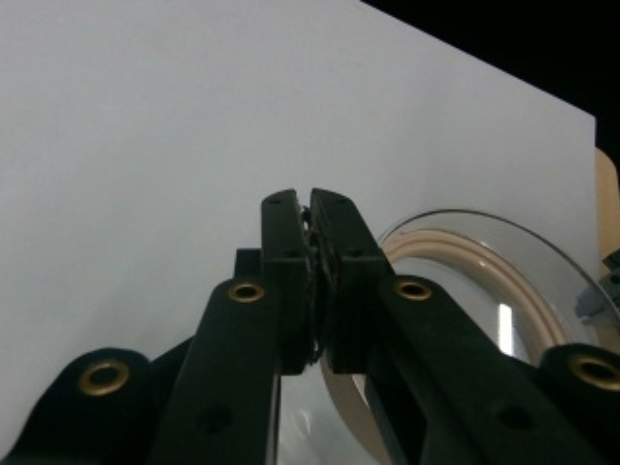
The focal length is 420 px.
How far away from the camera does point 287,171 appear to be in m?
0.271

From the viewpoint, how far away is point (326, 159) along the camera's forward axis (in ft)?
0.948

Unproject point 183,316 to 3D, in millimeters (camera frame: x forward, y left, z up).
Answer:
(198, 61, -41)

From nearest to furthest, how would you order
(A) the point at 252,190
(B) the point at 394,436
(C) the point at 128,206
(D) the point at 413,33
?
(B) the point at 394,436, (C) the point at 128,206, (A) the point at 252,190, (D) the point at 413,33

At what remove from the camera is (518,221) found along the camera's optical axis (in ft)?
1.042

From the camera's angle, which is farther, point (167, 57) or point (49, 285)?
point (167, 57)

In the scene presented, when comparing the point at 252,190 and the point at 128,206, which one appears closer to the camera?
the point at 128,206

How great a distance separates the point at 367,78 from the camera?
35.7cm

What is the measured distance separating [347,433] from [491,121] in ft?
0.984

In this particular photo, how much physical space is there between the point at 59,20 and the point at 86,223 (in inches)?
6.72

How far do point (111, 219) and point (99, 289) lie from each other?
0.040m

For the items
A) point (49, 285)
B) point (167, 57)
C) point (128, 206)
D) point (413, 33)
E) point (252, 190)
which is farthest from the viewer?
point (413, 33)

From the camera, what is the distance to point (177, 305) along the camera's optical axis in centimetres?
20.0

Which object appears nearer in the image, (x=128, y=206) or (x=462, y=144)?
(x=128, y=206)

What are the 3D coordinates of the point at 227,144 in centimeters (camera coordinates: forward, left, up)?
(26.7, 5.3, 5.7)

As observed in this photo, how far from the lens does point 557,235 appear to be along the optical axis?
325mm

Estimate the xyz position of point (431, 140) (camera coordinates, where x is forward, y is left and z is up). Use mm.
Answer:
(338, -94, 72)

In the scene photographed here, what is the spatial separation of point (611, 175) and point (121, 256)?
0.415m

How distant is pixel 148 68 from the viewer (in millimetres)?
279

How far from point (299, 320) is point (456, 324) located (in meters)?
0.029

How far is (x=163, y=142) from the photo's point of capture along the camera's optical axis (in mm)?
250

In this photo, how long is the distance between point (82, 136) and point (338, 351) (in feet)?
0.705

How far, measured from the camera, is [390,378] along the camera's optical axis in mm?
78
